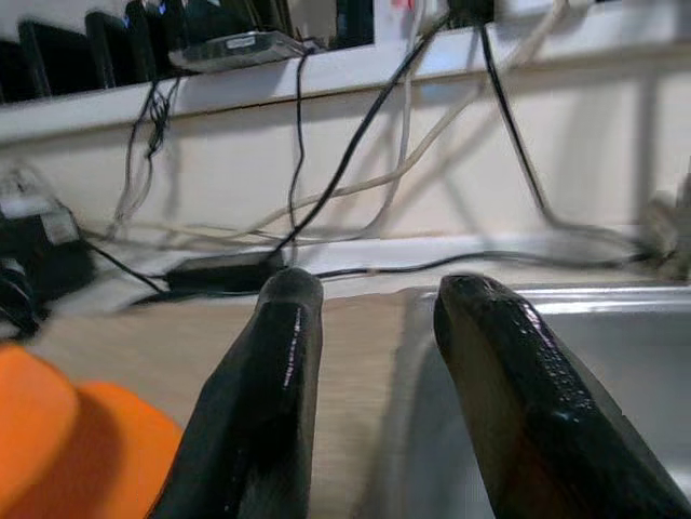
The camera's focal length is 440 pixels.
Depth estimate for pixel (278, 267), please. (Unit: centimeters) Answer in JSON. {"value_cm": 47.9}
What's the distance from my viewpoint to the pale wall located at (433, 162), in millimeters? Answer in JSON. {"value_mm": 461}
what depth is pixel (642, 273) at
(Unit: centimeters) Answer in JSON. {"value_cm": 40.1}
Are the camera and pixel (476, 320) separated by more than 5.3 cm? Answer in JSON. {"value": true}
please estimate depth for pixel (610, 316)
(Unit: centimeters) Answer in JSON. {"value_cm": 36.1}
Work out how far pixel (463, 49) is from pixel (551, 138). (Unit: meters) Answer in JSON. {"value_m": 0.125}
